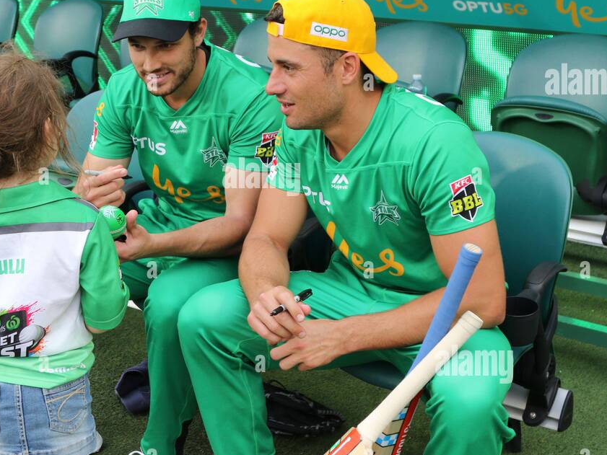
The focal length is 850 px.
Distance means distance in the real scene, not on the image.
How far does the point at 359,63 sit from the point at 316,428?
4.17 feet

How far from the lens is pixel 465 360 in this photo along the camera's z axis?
6.84ft

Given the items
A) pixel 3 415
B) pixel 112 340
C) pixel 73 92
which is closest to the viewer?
pixel 3 415

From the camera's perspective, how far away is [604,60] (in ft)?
13.3

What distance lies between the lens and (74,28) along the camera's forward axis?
5.47 m

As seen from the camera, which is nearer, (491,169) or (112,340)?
(491,169)

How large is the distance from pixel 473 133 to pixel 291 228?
60cm

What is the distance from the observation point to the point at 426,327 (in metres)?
2.17

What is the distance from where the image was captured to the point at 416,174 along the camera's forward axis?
7.23 feet

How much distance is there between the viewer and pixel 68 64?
203 inches

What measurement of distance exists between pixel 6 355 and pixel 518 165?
148 centimetres

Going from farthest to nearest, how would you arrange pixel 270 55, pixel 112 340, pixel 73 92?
pixel 73 92
pixel 112 340
pixel 270 55

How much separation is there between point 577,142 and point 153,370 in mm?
2126

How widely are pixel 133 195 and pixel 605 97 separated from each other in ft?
7.43

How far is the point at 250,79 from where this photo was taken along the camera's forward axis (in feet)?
9.16

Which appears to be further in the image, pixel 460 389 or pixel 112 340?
pixel 112 340

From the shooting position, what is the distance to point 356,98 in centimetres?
230

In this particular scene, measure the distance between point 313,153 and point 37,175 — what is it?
867 millimetres

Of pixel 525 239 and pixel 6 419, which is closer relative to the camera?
pixel 6 419

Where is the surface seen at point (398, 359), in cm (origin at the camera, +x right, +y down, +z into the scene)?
(25, 35, 227)

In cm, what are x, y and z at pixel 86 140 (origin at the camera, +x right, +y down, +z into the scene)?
(-89, -35, 343)

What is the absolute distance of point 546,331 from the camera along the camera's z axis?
2.28 m

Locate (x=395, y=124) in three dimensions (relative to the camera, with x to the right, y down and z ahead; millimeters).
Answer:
(245, -277, 2281)
